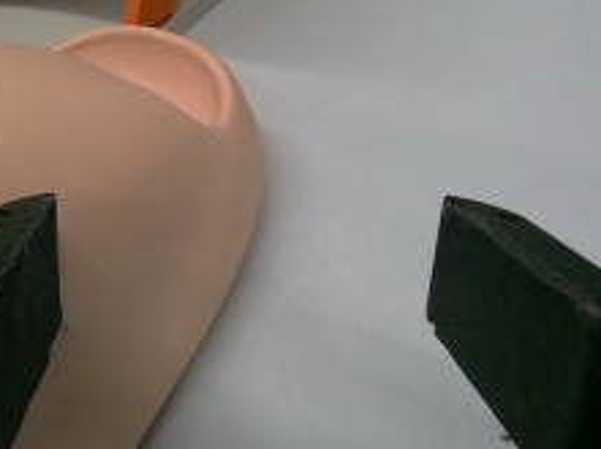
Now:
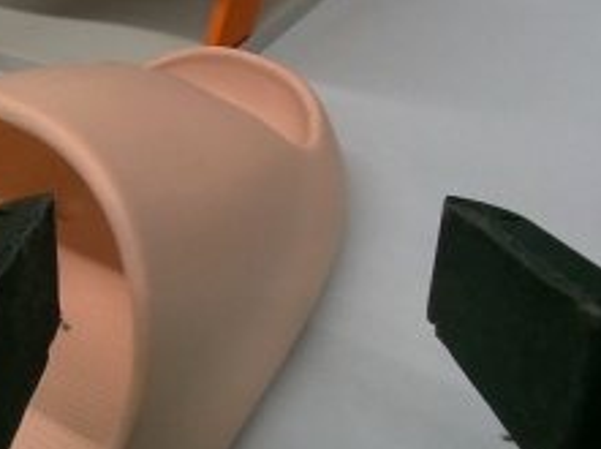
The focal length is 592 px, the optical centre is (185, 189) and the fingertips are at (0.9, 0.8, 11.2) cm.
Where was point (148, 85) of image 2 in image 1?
[39, 68]
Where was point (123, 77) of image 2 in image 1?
[12, 60]
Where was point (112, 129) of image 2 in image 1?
out of view
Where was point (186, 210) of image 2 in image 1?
[69, 200]
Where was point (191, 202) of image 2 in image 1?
[75, 191]
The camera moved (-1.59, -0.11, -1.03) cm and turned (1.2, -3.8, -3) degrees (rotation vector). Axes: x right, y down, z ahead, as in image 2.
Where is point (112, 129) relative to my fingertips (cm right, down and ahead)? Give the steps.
Match in image 1: out of view, so can't triangulate
Depth ≈ 13.2 cm
Right of the camera = (x − centre x) × depth ÷ focal length = (112 − 185) × 13.2 ÷ 592 = -1.6 cm
Down from the camera = (y − centre y) × depth ÷ focal length = (129 − 189) × 13.2 ÷ 592 = -1.3 cm
Offset = (right, down, depth) − fingertips = (-1.6, -1.3, 13.2) − (0.9, 0.8, 11.2) = (-2.5, -2.1, 2.0) cm
Would closing now pinch that exact spot? no
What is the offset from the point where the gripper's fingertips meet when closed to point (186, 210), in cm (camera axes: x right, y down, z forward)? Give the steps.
Match in image 1: (69, 200)
Lens distortion: small
With the camera's turn undone = (69, 200) rotated by (-1.2, 3.8, 3) degrees = (109, 207)
Shift in x = 109 − 186 = -77 px
Pixels from centre = 109 − 185 = -76 px
Depth = (focal length × move right − pixels from centre × move ahead) ÷ shift = (592 × (-1.59) − (-76) × (-1.03)) ÷ (-77) = (-941.28 − 78.28) ÷ (-77) = -1019.56 ÷ (-77) = 13.2 cm
Right of the camera = (x − centre x) × depth ÷ focal length = (186 − 185) × 13.2 ÷ 592 = 0.0 cm
Down from the camera = (y − centre y) × depth ÷ focal length = (210 − 189) × 13.2 ÷ 592 = 0.5 cm
Offset = (right, down, depth) − fingertips = (0.0, 0.5, 13.2) − (0.9, 0.8, 11.2) = (-0.9, -0.3, 2.0) cm
Would closing now pinch that exact spot? no
